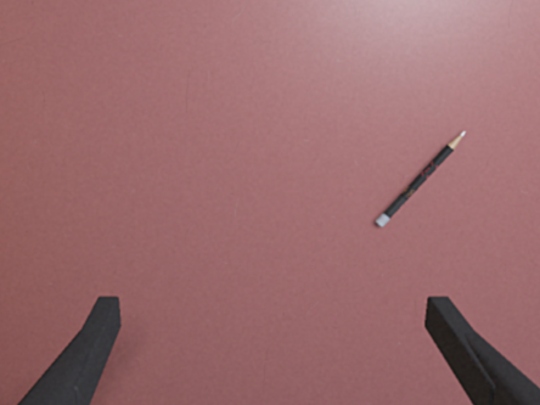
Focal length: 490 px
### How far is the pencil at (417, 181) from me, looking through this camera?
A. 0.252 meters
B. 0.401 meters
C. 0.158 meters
B

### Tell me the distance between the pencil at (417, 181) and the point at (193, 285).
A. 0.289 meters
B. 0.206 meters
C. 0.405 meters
B

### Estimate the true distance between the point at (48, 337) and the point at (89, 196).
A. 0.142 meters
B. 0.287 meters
A

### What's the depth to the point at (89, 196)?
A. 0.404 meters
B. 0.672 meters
A

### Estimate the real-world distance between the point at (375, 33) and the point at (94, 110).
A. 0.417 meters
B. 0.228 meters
B

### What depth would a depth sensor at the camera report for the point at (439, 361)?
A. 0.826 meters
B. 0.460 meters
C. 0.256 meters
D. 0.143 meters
B

